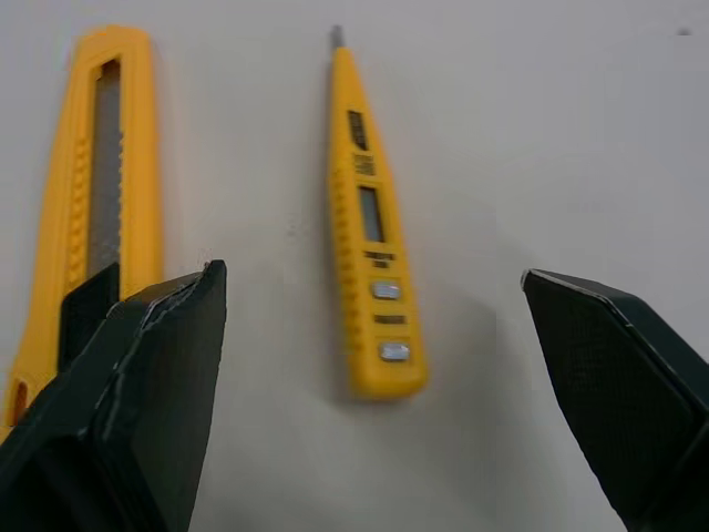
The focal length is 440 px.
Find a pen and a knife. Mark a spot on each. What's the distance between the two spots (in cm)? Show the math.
Pen: at (370, 243), depth: about 11.2 cm
Knife: at (100, 188), depth: about 12.7 cm
Difference across the image: about 8.0 cm
Depth difference = 12.7 - 11.2 = 1.5 cm
Total distance = sqrt(difference across the image^2 + depth difference^2) = sqrt(8.0^2 + 1.5^2) = 8.1 cm
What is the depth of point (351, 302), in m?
0.108
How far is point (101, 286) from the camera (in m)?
0.106
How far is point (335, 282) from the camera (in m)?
0.118
